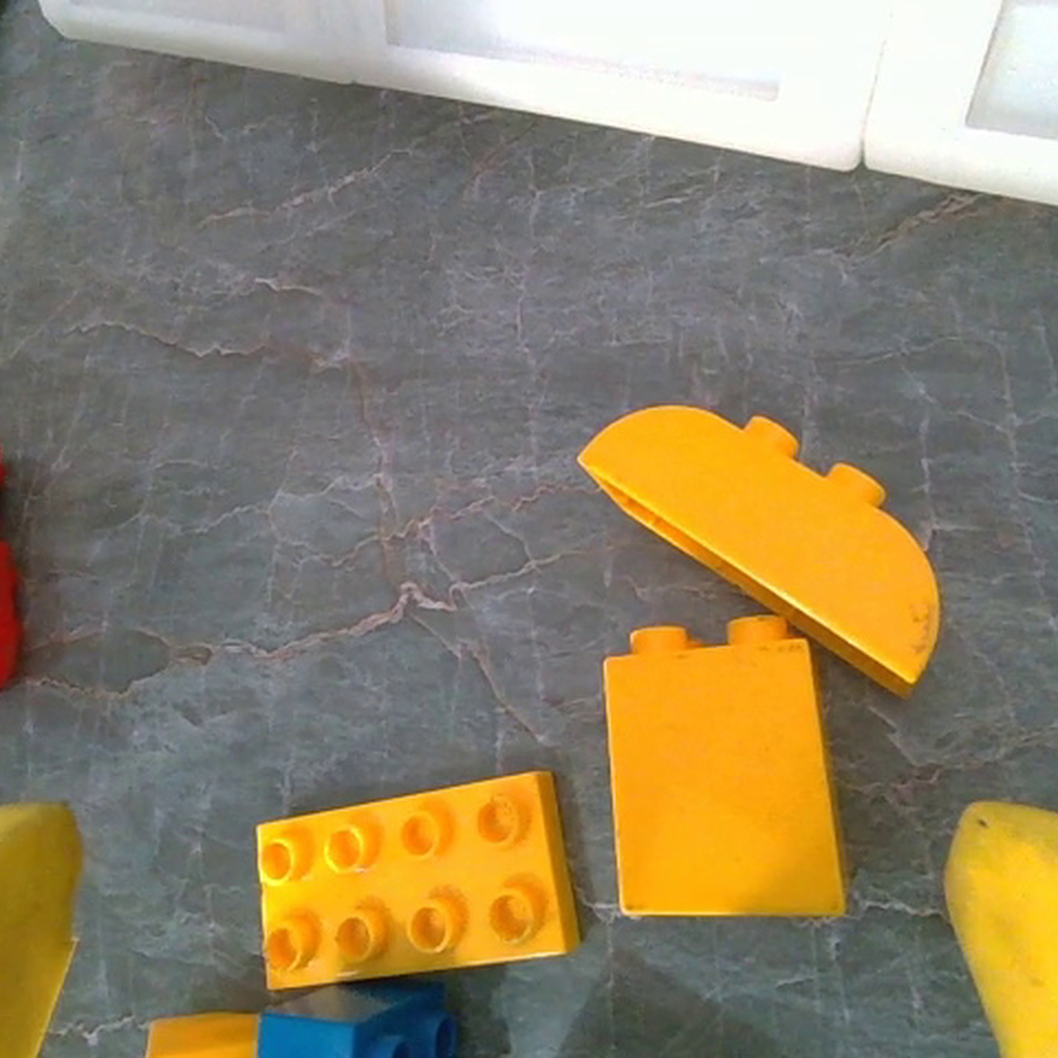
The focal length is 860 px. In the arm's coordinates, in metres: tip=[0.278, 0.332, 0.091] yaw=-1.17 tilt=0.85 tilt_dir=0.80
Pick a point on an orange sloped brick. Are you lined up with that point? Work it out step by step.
Orange sloped brick: at (721, 772)
Spot straight below the gripper: (627, 833)
Error right in the image ≈ 0.015 m
Error up in the image ≈ 0.009 m
Image right, in the arm's axes = (cos(yaw), sin(yaw)) = (cos(-1.17), sin(-1.17)) = (0.390, -0.921)
Image up, in the arm's axes = (-sin(yaw), cos(yaw)) = (0.921, 0.390)
Move = error right · image right + error up · image up = 0.015 · (0.390, -0.921) + 0.009 · (0.921, 0.390) = (0.014, -0.010) m
Goal = tip + move = (0.278, 0.332) + (0.014, -0.010) = (0.292, 0.322) m
Length of the move = √(0.014² + (-0.010)²) = 0.017 m
Lined up (within 0.02 m)? 0.017 < 0.02, so yes
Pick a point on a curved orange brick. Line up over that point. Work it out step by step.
Curved orange brick: at (770, 541)
Spot straight below the gripper: (627, 833)
Error right in the image ≈ 0.025 m
Error up in the image ≈ 0.044 m
Image right, in the arm's axes = (cos(yaw), sin(yaw)) = (cos(-1.17), sin(-1.17)) = (0.390, -0.921)
Image up, in the arm's axes = (-sin(yaw), cos(yaw)) = (0.921, 0.390)
Move = error right · image right + error up · image up = 0.025 · (0.390, -0.921) + 0.044 · (0.921, 0.390) = (0.050, -0.006) m
Goal = tip + move = (0.278, 0.332) + (0.050, -0.006) = (0.328, 0.326) m
Length of the move = √(0.050² + (-0.006)²) = 0.050 m
Already lined up (within 0.02 m)? 0.050 ≥ 0.02, so no
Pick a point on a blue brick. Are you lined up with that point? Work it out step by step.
Blue brick: at (351, 1026)
Spot straight below the gripper: (627, 833)
Error right in the image ≈ -0.047 m
Error up in the image ≈ -0.030 m
Image right, in the arm's axes = (cos(yaw), sin(yaw)) = (cos(-1.17), sin(-1.17)) = (0.390, -0.921)
Image up, in the arm's axes = (-sin(yaw), cos(yaw)) = (0.921, 0.390)
Move = error right · image right + error up · image up = -0.047 · (0.390, -0.921) + (-0.030) · (0.921, 0.390) = (-0.046, 0.032) m
Goal = tip + move = (0.278, 0.332) + (-0.046, 0.032) = (0.232, 0.364) m
Length of the move = √((-0.046)² + 0.032²) = 0.056 m
Lined up (within 0.02 m)? 0.056 ≥ 0.02, so no
